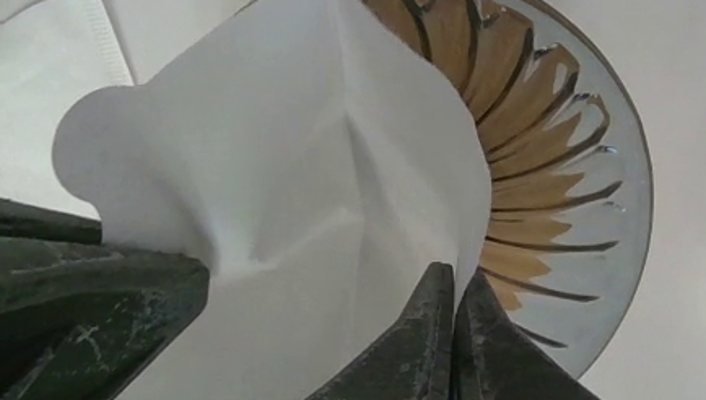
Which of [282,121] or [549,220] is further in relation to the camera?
[549,220]

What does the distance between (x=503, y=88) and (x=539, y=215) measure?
32 mm

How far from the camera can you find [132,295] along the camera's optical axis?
0.367 feet

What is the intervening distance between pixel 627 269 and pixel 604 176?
0.075ft

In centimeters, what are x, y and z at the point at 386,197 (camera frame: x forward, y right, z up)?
(14.1, 0.7, 0.0)

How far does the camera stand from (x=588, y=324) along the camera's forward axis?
0.161m

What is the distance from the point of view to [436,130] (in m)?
0.132

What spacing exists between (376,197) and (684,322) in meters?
0.272

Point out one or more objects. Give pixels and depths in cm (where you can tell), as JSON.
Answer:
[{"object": "white paper coffee filter", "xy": [287, 130], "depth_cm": 13.2}, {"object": "ribbed glass dripper", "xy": [565, 148]}]

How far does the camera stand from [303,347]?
0.483ft

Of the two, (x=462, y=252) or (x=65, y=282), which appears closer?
(x=65, y=282)

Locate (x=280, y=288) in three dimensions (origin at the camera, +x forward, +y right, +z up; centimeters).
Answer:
(14.4, -1.4, -1.8)

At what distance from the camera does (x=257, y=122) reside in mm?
129

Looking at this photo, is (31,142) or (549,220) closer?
(549,220)

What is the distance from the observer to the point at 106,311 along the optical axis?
10.8 cm

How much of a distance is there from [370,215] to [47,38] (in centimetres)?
19.9

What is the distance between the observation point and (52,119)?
11.65 inches

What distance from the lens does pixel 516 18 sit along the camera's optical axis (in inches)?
5.62
